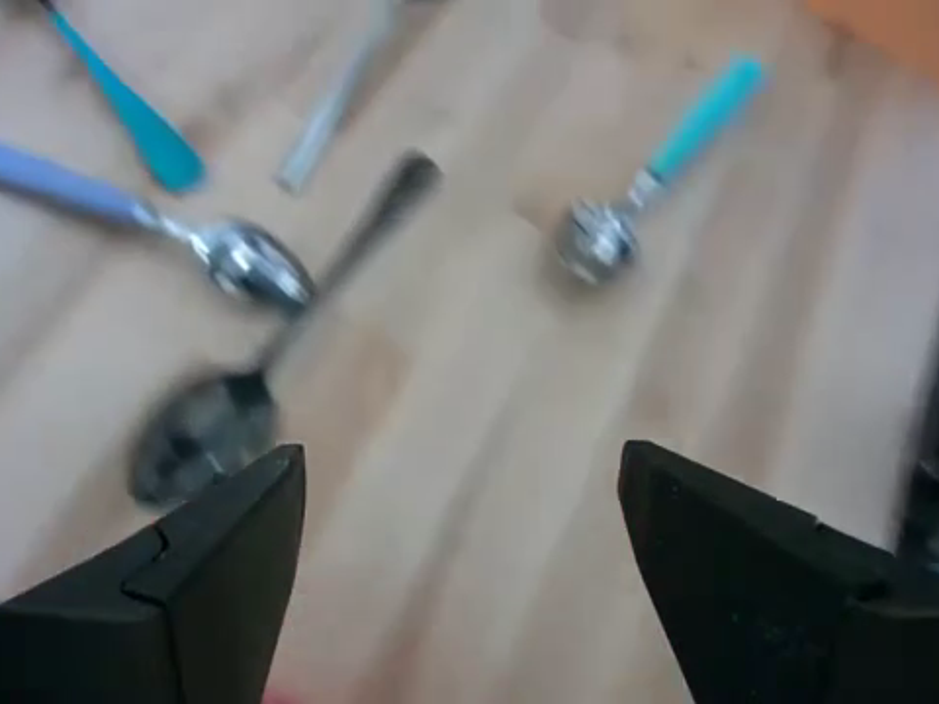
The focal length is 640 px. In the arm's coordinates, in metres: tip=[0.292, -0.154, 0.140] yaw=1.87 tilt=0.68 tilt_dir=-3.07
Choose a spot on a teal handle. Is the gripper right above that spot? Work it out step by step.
Teal handle: pixel (728, 94)
Where the gripper would land: (363, 520)
Offset right in the image ≈ 0.197 m
Offset up in the image ≈ 0.228 m
Image right, in the arm's axes = (cos(yaw), sin(yaw)) = (cos(1.87), sin(1.87)) = (-0.295, 0.956)
Image up, in the arm's axes = (-sin(yaw), cos(yaw)) = (-0.956, -0.295)
Move = offset right * image right + offset up * image up = 0.197 * (-0.295, 0.956) + 0.228 * (-0.956, -0.295) = (-0.276, 0.121) m
Target = tip + move = (0.292, -0.154) + (-0.276, 0.121) = (0.016, -0.033) m
Length of the move = sqrt((-0.276)^2 + 0.121^2) = 0.301 m
Lined up (within 0.02 m)? 0.301 >= 0.02, so no
